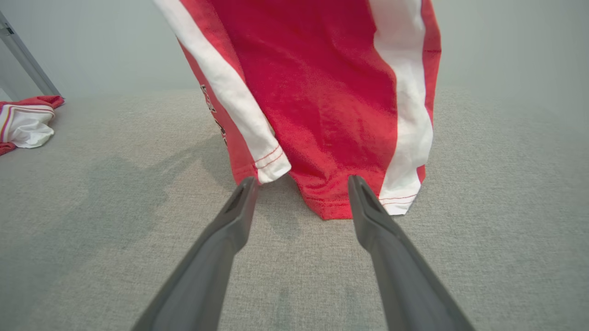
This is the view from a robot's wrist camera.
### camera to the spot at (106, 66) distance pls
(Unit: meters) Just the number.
0.761

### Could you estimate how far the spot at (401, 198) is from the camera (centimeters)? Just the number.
20.8

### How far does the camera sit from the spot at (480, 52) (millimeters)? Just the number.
624

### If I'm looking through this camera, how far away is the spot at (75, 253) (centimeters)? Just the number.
19.9

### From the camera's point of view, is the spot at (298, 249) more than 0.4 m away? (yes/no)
No

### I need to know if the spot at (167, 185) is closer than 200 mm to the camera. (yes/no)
No

